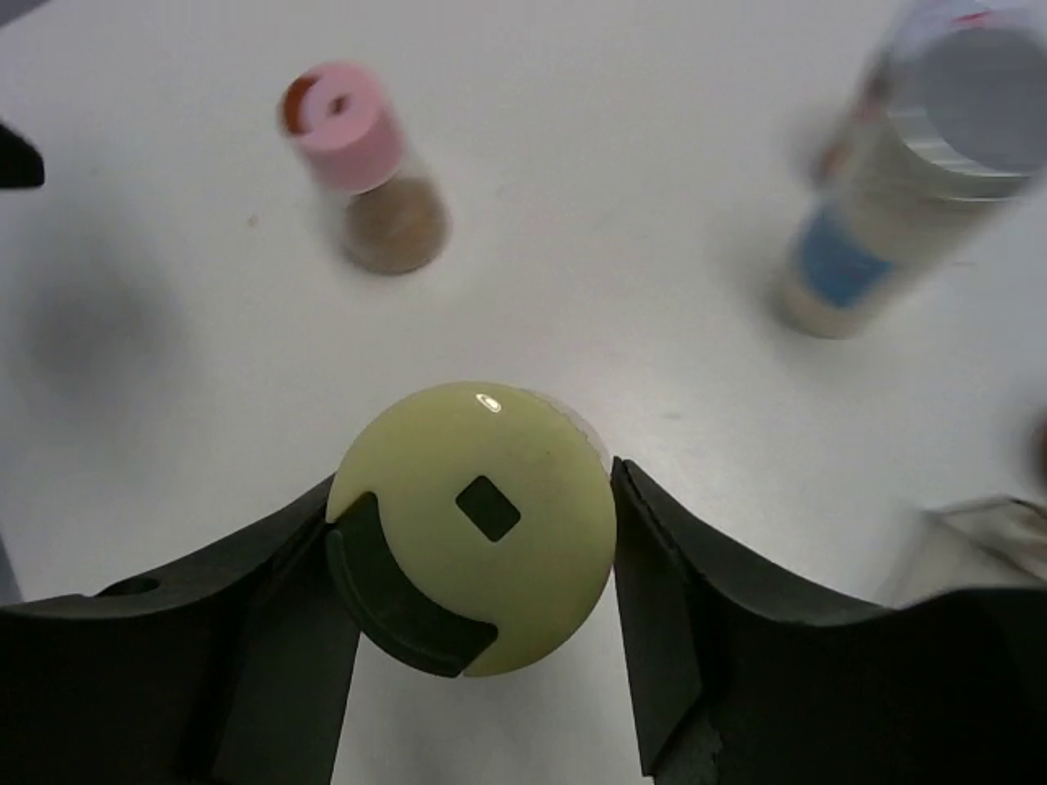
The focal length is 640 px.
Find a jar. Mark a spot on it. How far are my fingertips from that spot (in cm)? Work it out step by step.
Where the fingertips would meet: pixel (496, 473), depth ≈ 14.9 cm
Jar: pixel (383, 205), depth ≈ 31.3 cm
Ahead = object depth - fingertip depth = 31.3 - 14.9 = 16.4 cm
Right of the fingertips ≈ -6.2 cm
Down from the fingertips ≈ -11.3 cm
Total distance = √(ahead² + right² + down²) = √(16.4² + (-6.2)² + (-11.3)²) = 20.9 cm
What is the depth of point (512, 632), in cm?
10.0
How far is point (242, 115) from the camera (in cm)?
41.0
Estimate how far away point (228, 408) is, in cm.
36.1
